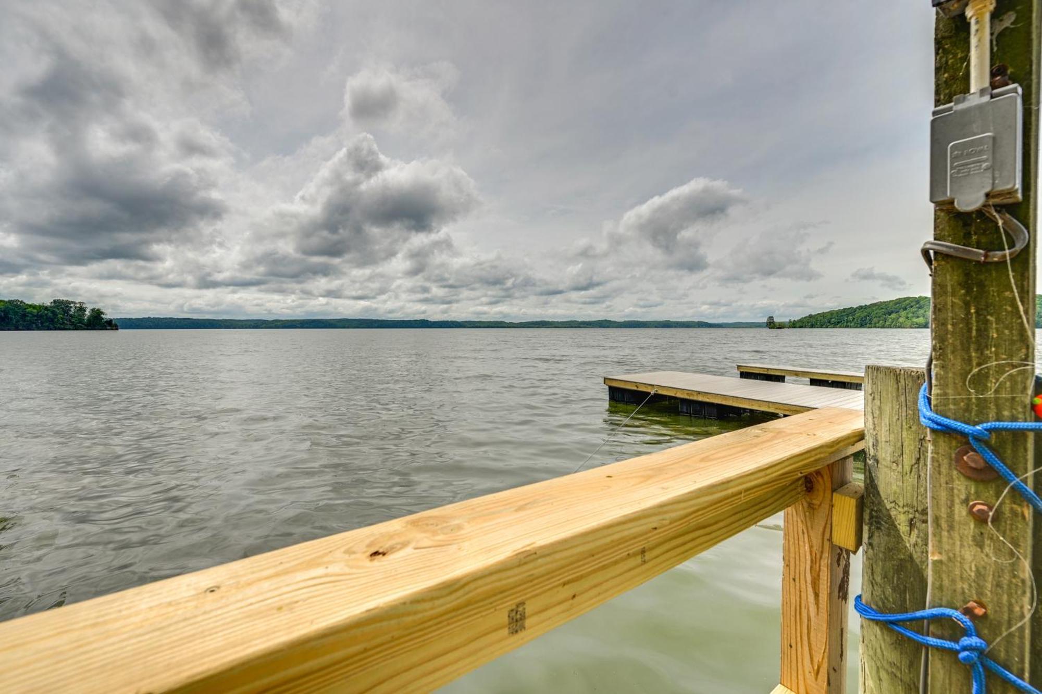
Which of the gray electrical outlet box at x=977, y=149 and the wooden post at x=894, y=525 is at the greater distance from the camera?
wooden post

Give me the width of the gray electrical outlet box at x=977, y=149, please. Answer in millimeters.
106

teleop here, will the wooden post at x=894, y=525 fit between the pads at 30 mm open? (yes/no)
No

